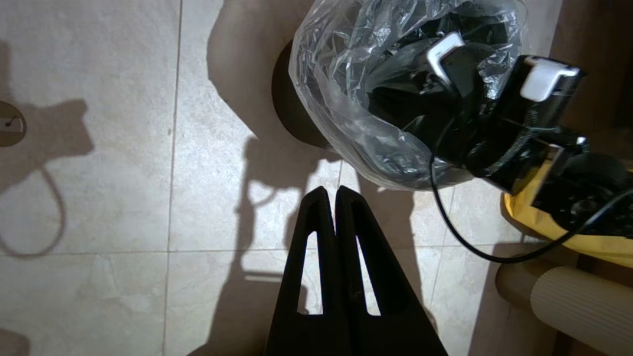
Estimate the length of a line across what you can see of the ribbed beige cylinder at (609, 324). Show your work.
Real span ≈ 14.6 cm
Edge pixels: (597, 350), (628, 288)
Apparent span = √((628 - 597)² + (350 - 288)²) = 69 px
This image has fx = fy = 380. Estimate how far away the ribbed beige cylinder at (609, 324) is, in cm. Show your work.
Distance = focal length × real span / apparent span = 380 × 14.6 / 69 = 80.4 cm
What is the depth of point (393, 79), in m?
0.338
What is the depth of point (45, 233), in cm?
55.7
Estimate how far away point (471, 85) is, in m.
0.316
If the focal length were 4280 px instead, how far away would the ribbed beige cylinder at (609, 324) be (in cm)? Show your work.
Distance = focal length × real span / apparent span = 4280 × 14.6 / 69 = 905.6 cm
